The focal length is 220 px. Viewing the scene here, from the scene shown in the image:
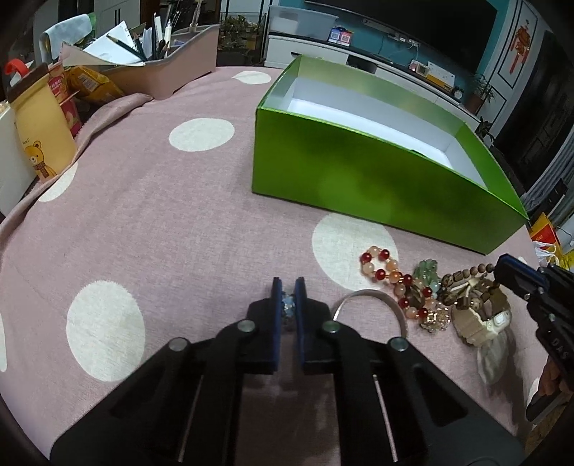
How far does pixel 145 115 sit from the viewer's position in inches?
8.77

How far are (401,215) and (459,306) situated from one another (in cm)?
9.3

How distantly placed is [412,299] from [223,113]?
10.91 inches

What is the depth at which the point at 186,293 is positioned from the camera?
0.396 feet

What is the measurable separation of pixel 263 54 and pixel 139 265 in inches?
74.82

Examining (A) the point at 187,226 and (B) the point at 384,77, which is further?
(B) the point at 384,77

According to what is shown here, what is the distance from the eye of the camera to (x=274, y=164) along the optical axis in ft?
0.474

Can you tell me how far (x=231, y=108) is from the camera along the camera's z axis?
25.0cm

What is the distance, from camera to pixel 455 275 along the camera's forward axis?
0.144 metres

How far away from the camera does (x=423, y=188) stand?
13.4 cm

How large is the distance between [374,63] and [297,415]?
1922 mm

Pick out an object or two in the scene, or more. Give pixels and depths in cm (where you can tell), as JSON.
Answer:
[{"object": "metal bangle", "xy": [363, 292]}, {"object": "small silvery charm", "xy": [288, 305], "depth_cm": 11.4}, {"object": "pink spotted desk", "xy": [144, 233], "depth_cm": 13.7}, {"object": "cream watch", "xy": [480, 323]}, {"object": "red bead bracelet", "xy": [380, 265]}]

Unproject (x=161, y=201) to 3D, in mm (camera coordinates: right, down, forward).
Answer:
(-100, -21, 154)

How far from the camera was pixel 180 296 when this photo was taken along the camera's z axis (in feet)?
0.390

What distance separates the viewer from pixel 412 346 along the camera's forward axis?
0.203 ft

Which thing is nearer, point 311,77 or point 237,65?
point 311,77

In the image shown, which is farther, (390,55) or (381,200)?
(390,55)

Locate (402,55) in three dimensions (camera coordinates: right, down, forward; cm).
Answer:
(102.5, -152.8, 130.7)
